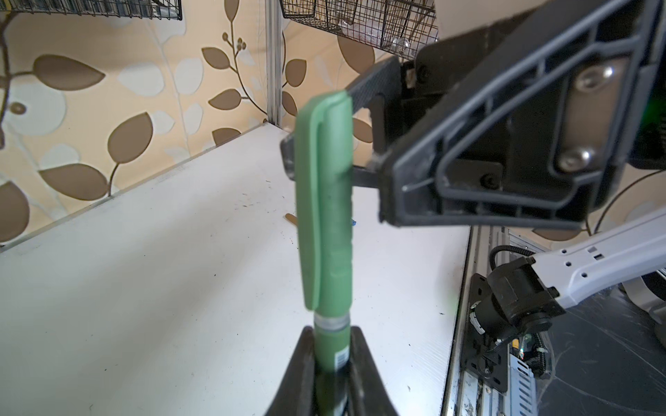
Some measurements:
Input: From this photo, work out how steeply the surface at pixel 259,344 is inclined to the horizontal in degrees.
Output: 0
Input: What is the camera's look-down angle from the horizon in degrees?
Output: 44
